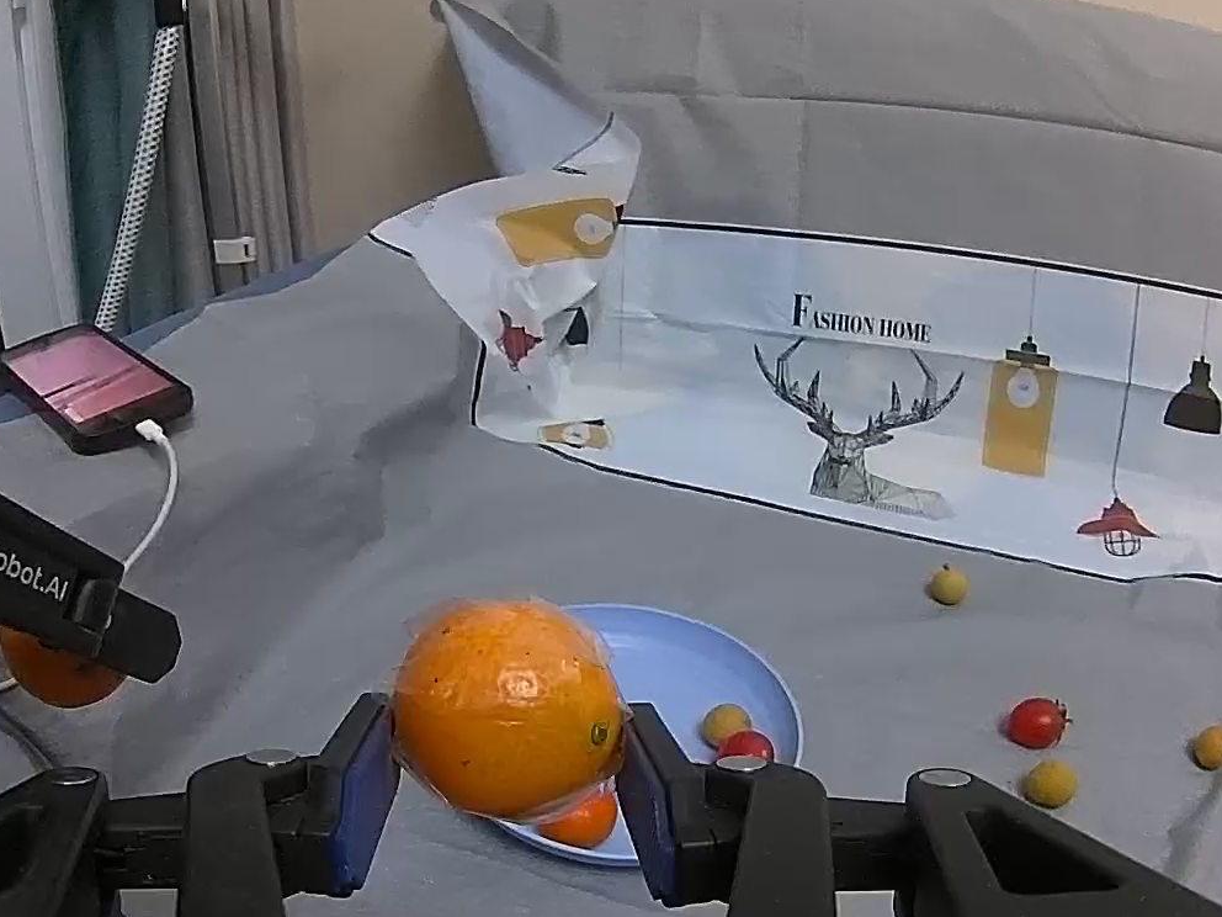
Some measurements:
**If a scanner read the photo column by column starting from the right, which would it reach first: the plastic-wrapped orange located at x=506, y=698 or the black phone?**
the plastic-wrapped orange

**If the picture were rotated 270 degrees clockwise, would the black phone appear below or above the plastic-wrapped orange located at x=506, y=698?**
below

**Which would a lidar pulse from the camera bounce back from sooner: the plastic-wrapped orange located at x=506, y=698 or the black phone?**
the plastic-wrapped orange

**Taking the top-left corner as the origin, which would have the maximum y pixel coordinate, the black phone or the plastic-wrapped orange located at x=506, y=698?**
the plastic-wrapped orange

